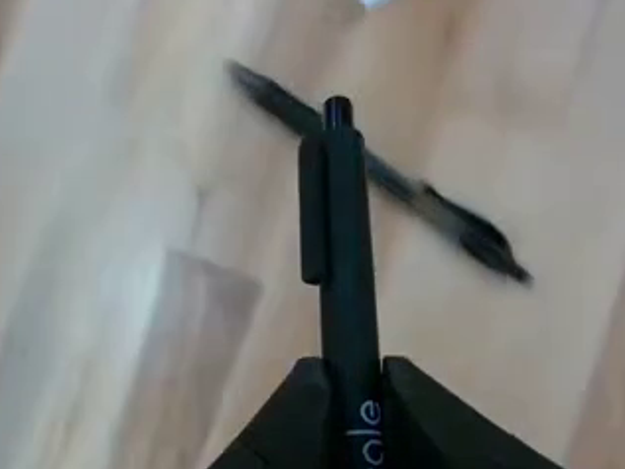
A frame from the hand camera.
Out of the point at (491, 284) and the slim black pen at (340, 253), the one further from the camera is the point at (491, 284).
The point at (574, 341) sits 25 centimeters from the camera.
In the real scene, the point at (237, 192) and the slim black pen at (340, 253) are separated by 15 centimeters, point to point.
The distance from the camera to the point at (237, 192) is 25 centimeters.
